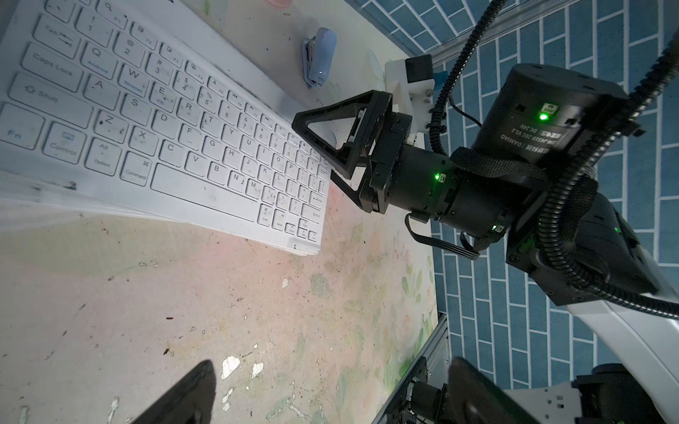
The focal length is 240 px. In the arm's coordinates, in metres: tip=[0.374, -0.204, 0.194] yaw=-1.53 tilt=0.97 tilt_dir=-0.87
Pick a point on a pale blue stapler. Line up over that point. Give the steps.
Pale blue stapler: at (319, 55)
Going straight down, the gripper lands at: (181, 296)
Offset right in the picture ≈ 0.137 m
Offset up in the picture ≈ 0.271 m
Picture right, in the arm's axes = (cos(yaw), sin(yaw)) = (cos(-1.53), sin(-1.53)) = (0.041, -0.999)
Picture up, in the arm's axes = (-sin(yaw), cos(yaw)) = (0.999, 0.041)
Move = offset right * picture right + offset up * picture up = 0.137 * (0.041, -0.999) + 0.271 * (0.999, 0.041) = (0.276, -0.126) m
Target = tip + move = (0.374, -0.204) + (0.276, -0.126) = (0.650, -0.330) m
Distance to move = sqrt(0.276^2 + (-0.126)^2) = 0.303 m
Lined up before moving (within 0.02 m)? 0.303 >= 0.02, so no
